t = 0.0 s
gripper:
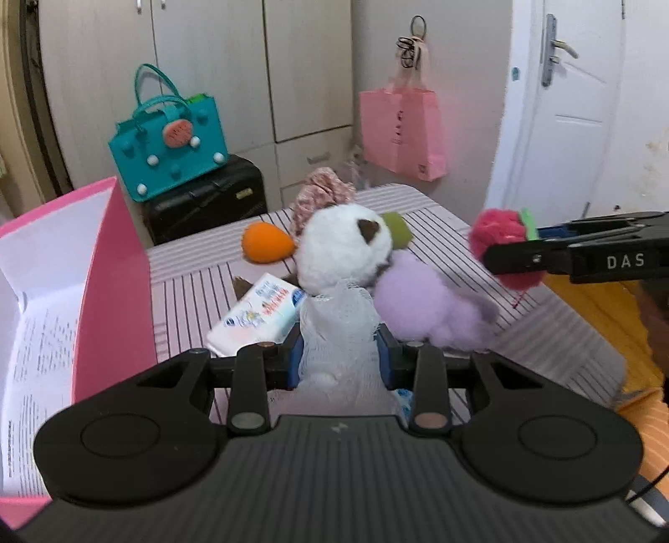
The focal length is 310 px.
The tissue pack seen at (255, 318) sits 8.8 in from the camera.
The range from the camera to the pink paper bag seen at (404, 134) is 34.2 in.
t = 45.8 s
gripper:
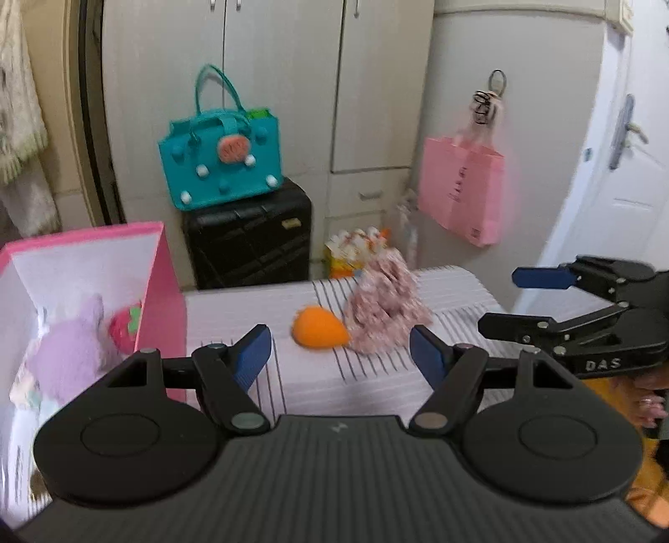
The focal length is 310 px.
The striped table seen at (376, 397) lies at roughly 9.8 in from the camera.
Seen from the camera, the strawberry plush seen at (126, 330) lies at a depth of 8.9 in.
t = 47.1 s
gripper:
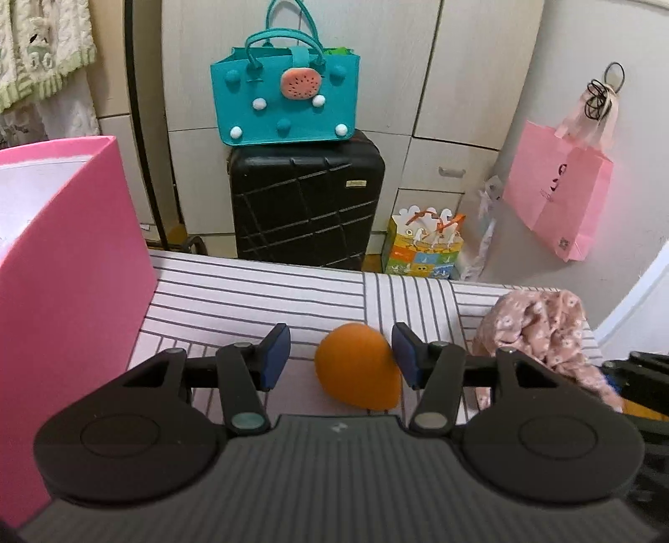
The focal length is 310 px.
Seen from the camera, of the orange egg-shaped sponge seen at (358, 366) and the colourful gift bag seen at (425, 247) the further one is the colourful gift bag.
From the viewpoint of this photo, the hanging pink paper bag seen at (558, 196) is 23.5 in away.
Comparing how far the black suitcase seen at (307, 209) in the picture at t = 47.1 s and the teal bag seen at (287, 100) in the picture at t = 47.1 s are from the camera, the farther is the black suitcase.
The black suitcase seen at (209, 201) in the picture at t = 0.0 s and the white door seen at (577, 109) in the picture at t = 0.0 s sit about 48.0 in from each other.
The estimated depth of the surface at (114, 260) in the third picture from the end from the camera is 7.3 in.
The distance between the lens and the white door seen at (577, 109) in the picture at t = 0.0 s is 29.1 in.
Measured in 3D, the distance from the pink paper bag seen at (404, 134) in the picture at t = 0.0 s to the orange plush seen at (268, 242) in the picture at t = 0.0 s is 28.6 in.
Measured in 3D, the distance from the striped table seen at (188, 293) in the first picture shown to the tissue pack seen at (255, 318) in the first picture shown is 3.8 in.
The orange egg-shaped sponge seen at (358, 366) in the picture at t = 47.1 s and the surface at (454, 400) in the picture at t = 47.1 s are 2.9 in apart.
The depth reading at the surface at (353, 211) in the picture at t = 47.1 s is 29.0 in.
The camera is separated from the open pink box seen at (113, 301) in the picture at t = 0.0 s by 6.3 in.
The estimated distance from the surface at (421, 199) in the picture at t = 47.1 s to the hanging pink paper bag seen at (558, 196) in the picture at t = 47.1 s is 19.6 in.
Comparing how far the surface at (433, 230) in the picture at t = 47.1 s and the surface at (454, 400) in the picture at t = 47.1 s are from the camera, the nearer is the surface at (454, 400) in the picture at t = 47.1 s.
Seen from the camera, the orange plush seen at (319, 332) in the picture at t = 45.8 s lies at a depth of 10.7 in.
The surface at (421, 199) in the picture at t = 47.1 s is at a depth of 40.6 in.
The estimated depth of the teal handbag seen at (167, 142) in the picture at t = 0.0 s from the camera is 25.2 in.
